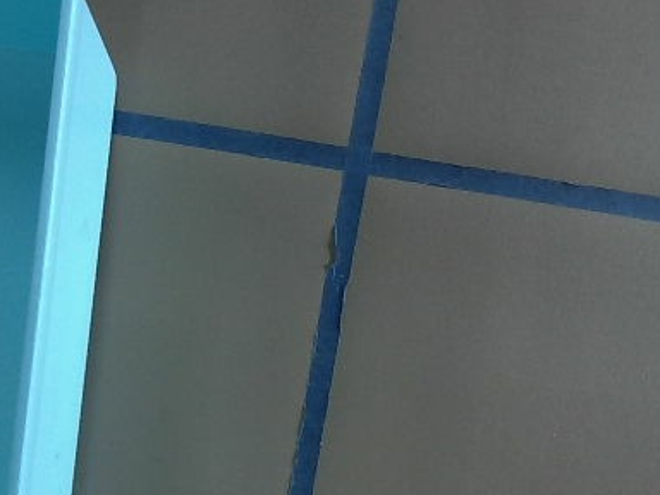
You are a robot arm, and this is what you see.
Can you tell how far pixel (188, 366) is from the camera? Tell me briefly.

333 millimeters, roughly.

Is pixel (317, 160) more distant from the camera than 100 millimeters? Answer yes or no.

Yes

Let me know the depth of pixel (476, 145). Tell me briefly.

Approximately 344 millimeters.

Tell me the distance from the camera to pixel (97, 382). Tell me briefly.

Close to 330 millimeters.

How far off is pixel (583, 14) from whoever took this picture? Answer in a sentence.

The depth is 349 millimeters.

